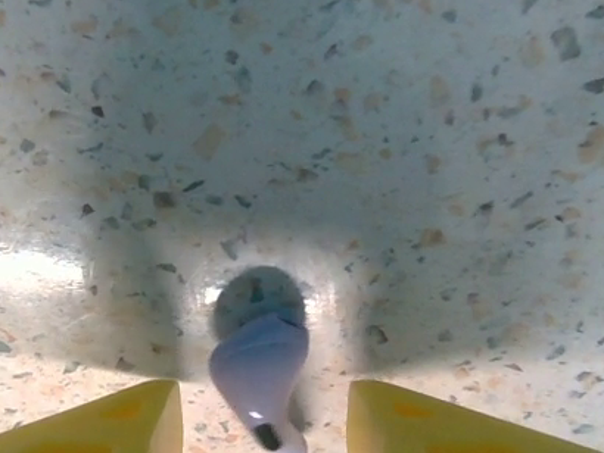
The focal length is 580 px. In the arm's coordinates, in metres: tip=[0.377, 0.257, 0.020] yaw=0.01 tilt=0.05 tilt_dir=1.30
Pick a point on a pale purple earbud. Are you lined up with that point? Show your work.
Pale purple earbud: pixel (255, 365)
Spot straight below the gripper: (264, 408)
Gap right in the image ≈ -0.001 m
Gap up in the image ≈ 0.009 m
Image right, in the arm's axes = (cos(yaw), sin(yaw)) = (cos(0.01), sin(0.01)) = (1.000, 0.010)
Image up, in the arm's axes = (-sin(yaw), cos(yaw)) = (-0.010, 1.000)
Move = gap right · image right + gap up · image up = -0.001 · (1.000, 0.010) + 0.009 · (-0.010, 1.000) = (-0.001, 0.009) m
Target = tip + move = (0.377, 0.257) + (-0.001, 0.009) = (0.376, 0.266) m
Distance to move = √((-0.001)² + 0.009²) = 0.009 m
Lined up (within 0.02 m)? 0.009 < 0.02, so yes
